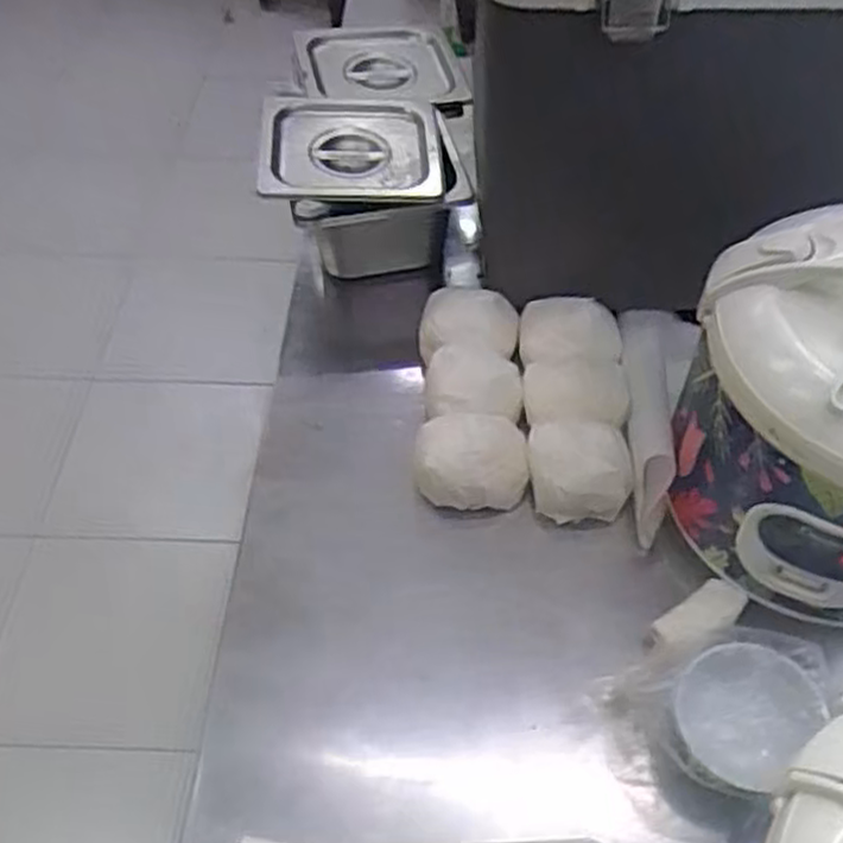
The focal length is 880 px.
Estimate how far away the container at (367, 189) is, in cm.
91.2
